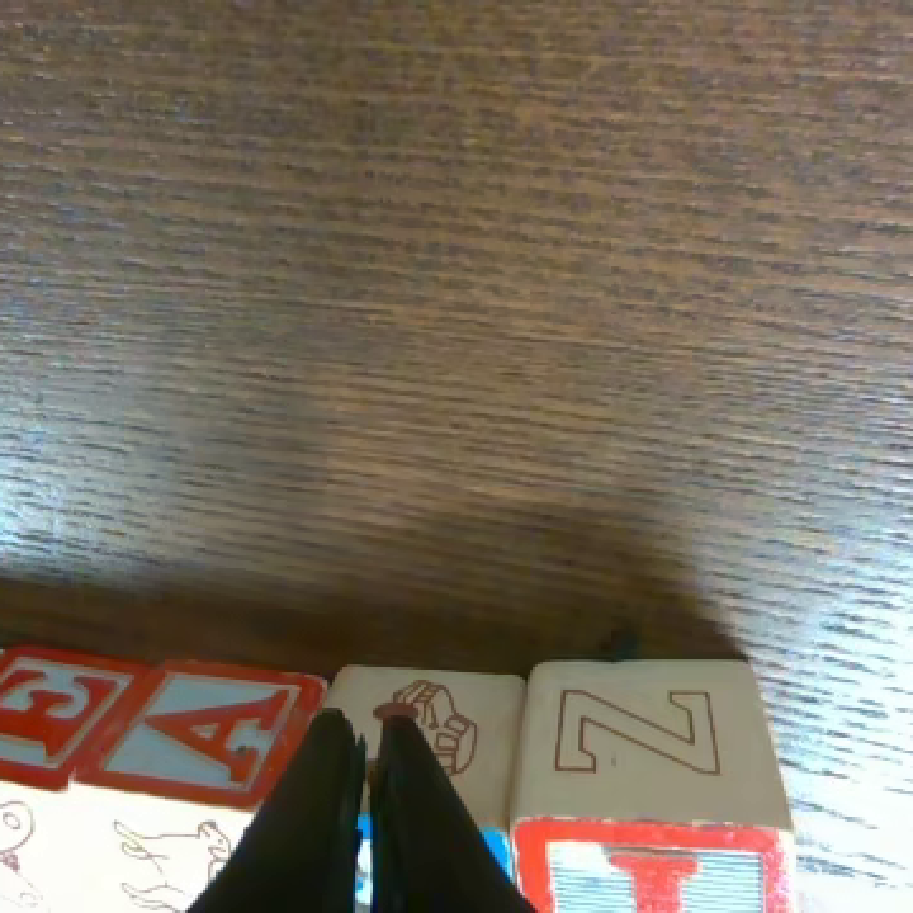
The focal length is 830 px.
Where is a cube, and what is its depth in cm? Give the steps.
Location: (653, 812)
Edges: (516, 787), (782, 787)
Size in the image = 782 - 516 = 266 px
Real size ≈ 2.9 cm
Distance = focal length * real size / size in the image = 830 * 2.9 / 266 = 9.0 cm
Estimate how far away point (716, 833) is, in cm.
8.8
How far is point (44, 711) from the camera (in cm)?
12.8
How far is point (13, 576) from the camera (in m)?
0.14
